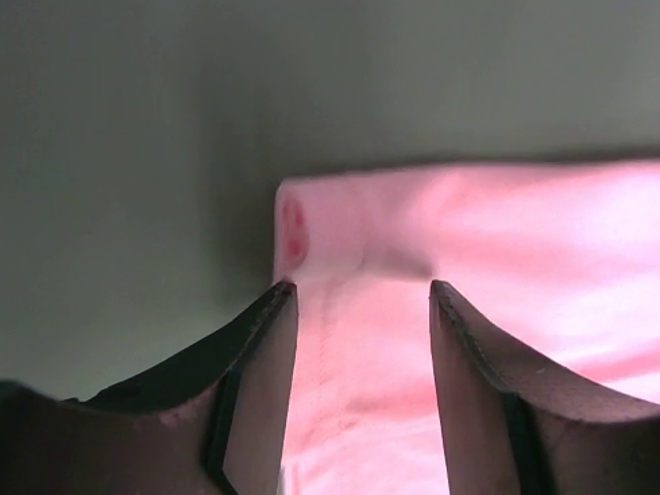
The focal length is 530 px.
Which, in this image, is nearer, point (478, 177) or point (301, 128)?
point (301, 128)

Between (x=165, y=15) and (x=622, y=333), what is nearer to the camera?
(x=165, y=15)

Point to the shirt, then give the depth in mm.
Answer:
(567, 254), 188 mm

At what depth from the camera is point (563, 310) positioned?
0.658 feet

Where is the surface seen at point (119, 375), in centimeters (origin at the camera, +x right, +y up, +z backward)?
(-5.8, -3.5, -14.9)

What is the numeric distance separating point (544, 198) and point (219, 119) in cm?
11.0

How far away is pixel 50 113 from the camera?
115mm

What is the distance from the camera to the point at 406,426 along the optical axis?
0.647ft

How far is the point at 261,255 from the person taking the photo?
148 mm

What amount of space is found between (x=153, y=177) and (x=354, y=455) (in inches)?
4.94

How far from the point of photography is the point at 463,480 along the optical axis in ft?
0.331

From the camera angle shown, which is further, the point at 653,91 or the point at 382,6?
the point at 653,91

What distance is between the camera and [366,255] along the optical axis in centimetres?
15.7

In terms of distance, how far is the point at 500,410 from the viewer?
0.072 m

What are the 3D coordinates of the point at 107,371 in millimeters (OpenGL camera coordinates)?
(-60, -34, -147)

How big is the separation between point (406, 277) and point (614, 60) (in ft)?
0.317

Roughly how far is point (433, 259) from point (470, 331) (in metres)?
0.065

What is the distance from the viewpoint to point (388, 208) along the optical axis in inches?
6.07
